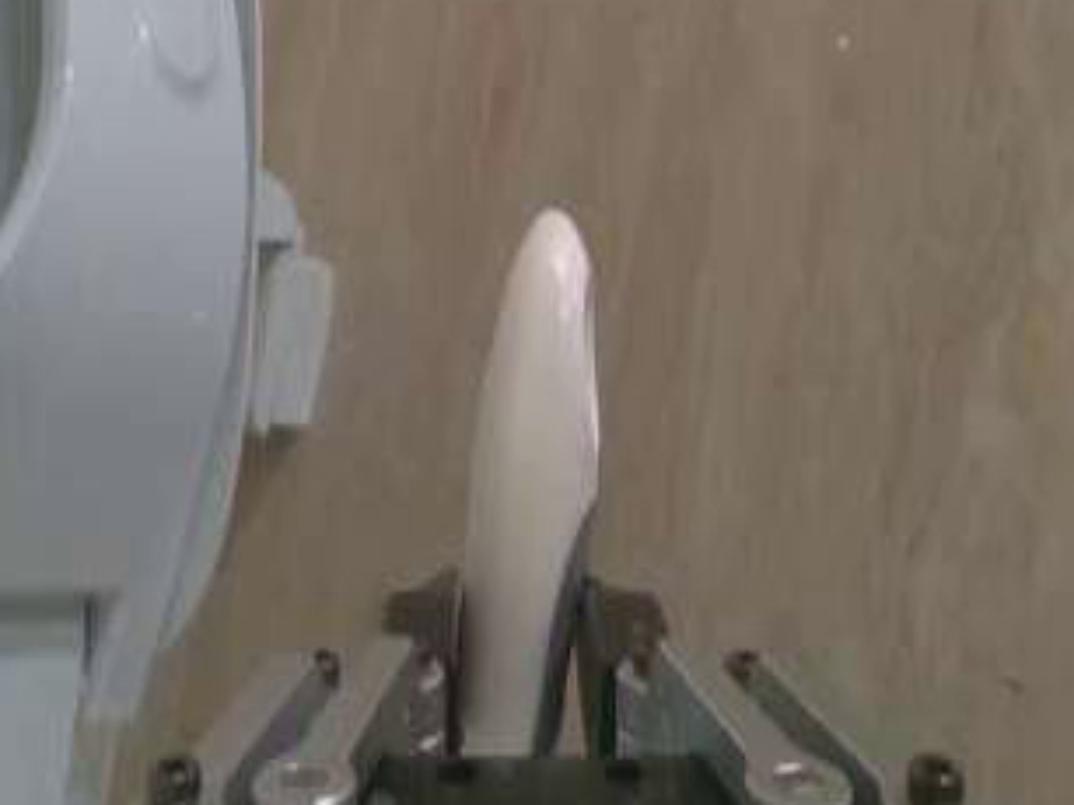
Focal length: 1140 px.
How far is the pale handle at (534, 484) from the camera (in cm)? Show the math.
Actual size ≈ 2.2 cm
Opposite edges: (471, 478), (597, 491)
Size in the image = √((597 - 471)² + (491 - 478)²) = 127 px
Distance = focal length · actual size / size in the image = 1140 · 2.2 / 127 = 19.7 cm
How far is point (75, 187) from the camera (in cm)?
37.6
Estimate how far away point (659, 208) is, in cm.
67.8
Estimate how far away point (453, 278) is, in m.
0.758
